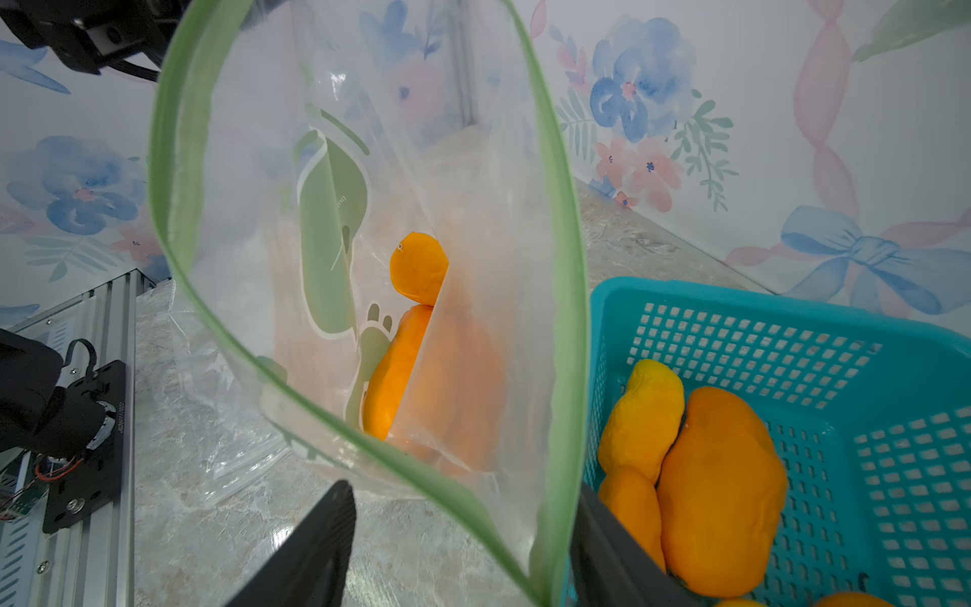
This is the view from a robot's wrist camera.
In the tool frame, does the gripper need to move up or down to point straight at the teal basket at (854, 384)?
down

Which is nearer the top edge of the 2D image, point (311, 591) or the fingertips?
the fingertips

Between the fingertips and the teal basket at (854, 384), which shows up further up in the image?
the teal basket at (854, 384)

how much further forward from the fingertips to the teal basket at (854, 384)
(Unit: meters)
0.172

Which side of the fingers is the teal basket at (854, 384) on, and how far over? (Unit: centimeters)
right: 33.3

